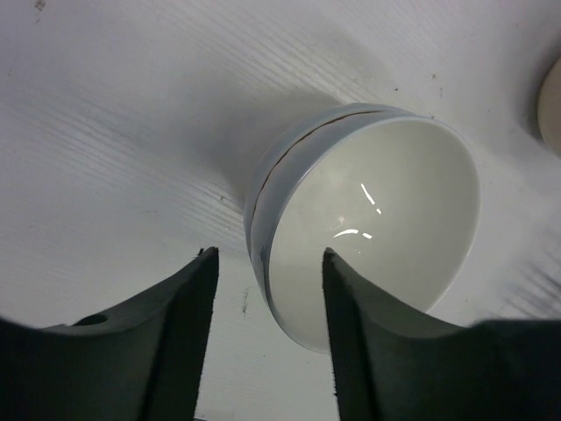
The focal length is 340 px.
how far till the fingertips are even with the white bowl seen at (374, 183)
[a] 0.07m
[b] 0.03m
[a] 0.07m
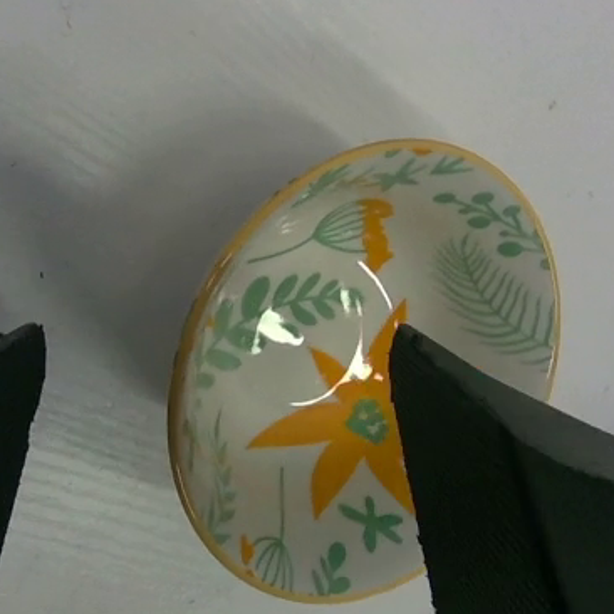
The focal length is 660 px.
how far till the fingertips are even with the leaf-patterned bowl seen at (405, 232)
[a] 0.04m
[b] 0.02m
[c] 0.06m
[d] 0.03m
[c] 0.06m
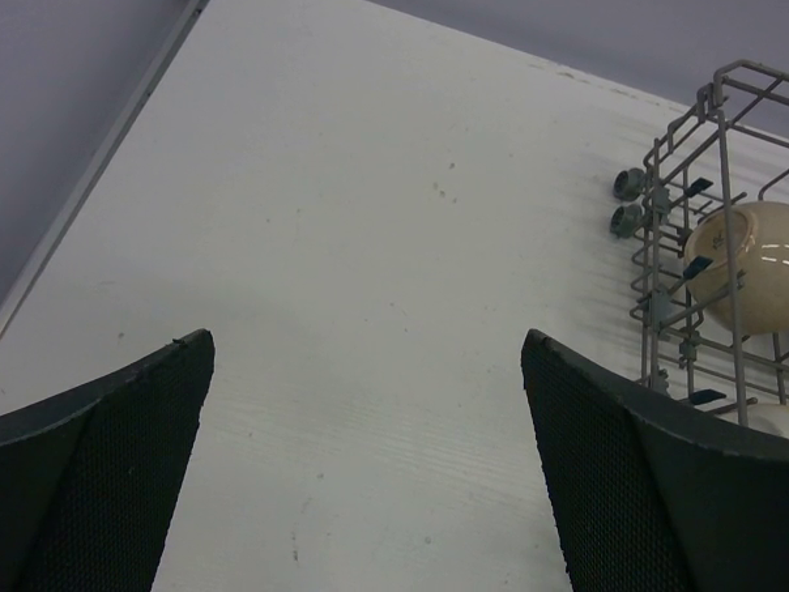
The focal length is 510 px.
how far till the fingertips are even with the beige bowl seen at (766, 226)
[a] 0.10m
[b] 0.21m
[b] 0.21m
